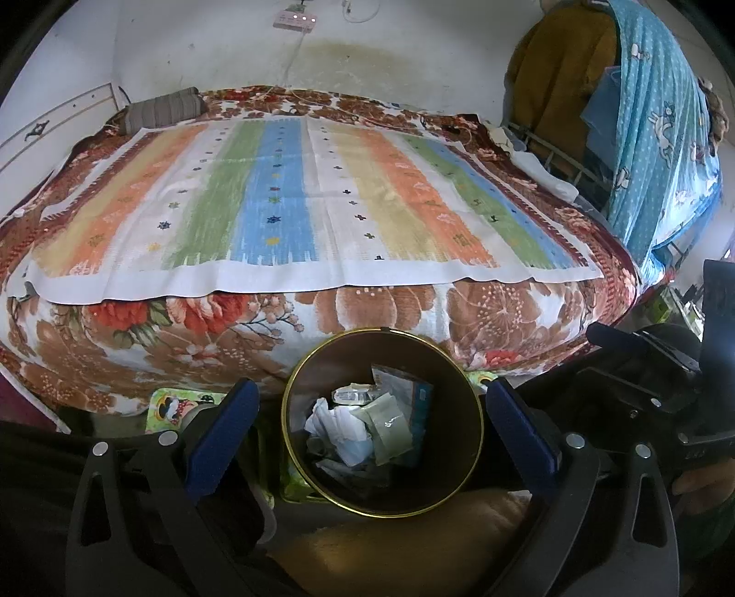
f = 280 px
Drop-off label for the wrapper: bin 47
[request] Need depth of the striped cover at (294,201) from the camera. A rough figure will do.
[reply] Approx. 46 centimetres.
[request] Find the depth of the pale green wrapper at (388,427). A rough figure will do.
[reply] Approx. 40 centimetres.
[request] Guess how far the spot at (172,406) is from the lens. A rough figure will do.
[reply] Approx. 45 centimetres.
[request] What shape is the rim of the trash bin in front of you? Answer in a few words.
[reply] Round
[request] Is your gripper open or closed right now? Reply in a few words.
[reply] It is open
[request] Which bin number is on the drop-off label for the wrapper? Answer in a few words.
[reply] Bin 47
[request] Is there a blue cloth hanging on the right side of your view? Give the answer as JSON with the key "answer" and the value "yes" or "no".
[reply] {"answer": "yes"}
